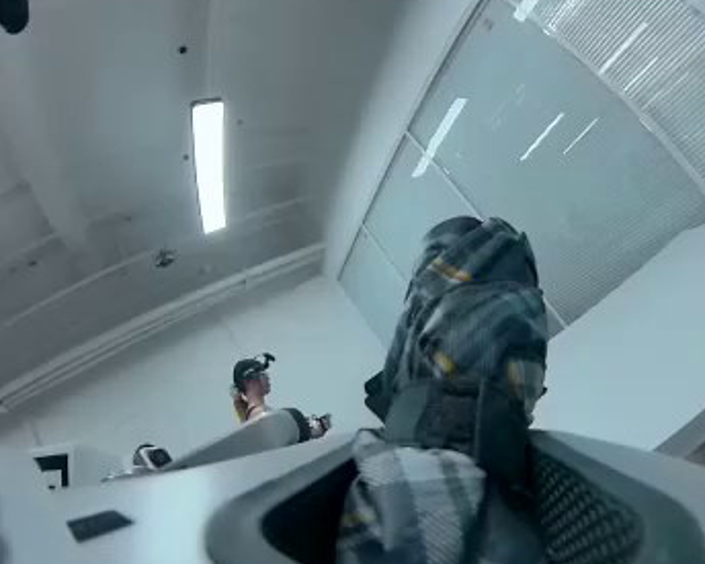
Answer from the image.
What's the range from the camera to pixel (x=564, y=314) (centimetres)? Around 152.2 cm
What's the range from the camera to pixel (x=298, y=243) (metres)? Around 3.922 m
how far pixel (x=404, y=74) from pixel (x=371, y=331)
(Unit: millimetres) Around 2524 mm
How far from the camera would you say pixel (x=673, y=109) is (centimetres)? Around 70.8 cm
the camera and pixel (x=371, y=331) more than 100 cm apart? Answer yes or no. Yes
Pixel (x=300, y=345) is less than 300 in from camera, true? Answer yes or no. Yes
